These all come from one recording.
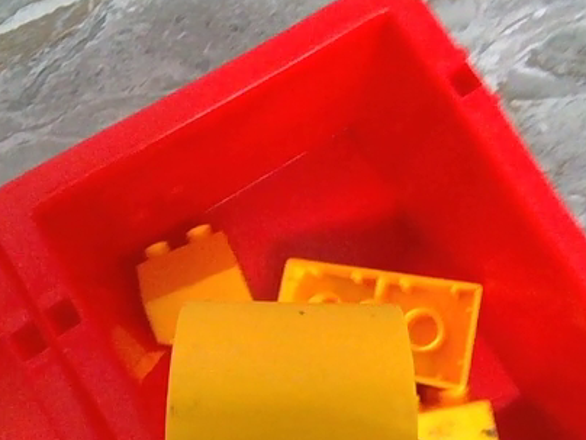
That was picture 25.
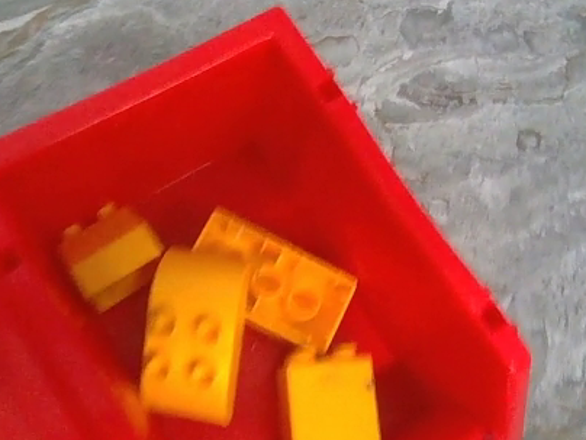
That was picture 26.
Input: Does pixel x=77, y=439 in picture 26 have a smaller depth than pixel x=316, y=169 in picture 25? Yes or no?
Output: Yes
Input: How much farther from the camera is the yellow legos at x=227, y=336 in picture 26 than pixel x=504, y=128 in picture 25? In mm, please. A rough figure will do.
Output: 54 mm
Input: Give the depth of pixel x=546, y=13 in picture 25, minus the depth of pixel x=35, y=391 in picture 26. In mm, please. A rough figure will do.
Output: 90 mm
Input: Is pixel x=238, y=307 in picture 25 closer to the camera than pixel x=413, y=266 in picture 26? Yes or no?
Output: Yes
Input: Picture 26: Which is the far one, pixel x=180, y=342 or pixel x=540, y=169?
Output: Pixel x=540, y=169
